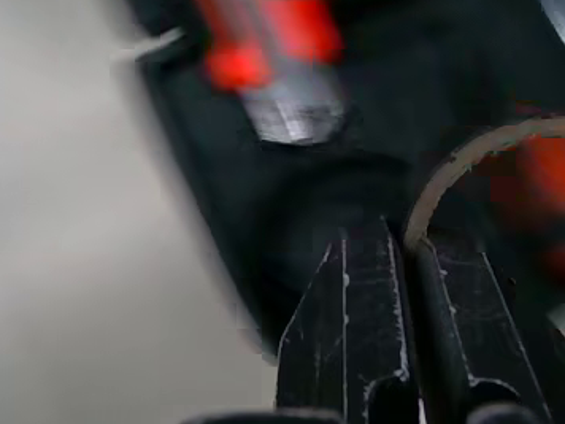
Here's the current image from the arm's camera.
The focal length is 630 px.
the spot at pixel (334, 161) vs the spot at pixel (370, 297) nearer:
The spot at pixel (370, 297).
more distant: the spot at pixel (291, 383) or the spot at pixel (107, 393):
The spot at pixel (107, 393).
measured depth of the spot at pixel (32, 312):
7 inches.
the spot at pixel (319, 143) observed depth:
6 inches.
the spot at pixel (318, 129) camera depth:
6 inches.
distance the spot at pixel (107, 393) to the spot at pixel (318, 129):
3 inches.
